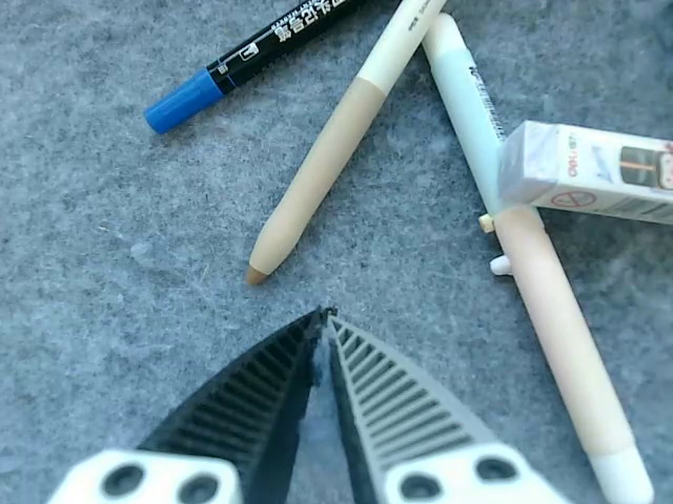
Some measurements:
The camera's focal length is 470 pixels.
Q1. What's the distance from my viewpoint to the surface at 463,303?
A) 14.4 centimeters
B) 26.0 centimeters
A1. A) 14.4 centimeters

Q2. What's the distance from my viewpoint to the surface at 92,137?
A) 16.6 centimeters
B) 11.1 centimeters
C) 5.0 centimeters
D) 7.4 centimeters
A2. A) 16.6 centimeters

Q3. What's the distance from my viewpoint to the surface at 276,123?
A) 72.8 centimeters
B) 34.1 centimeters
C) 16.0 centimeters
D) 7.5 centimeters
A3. C) 16.0 centimeters

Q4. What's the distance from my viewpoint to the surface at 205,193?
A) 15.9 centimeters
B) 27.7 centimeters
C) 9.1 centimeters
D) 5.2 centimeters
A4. A) 15.9 centimeters

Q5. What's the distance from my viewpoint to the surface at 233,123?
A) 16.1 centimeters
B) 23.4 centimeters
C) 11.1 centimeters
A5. A) 16.1 centimeters

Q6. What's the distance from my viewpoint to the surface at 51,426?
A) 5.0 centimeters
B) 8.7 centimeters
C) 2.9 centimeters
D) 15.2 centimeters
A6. D) 15.2 centimeters

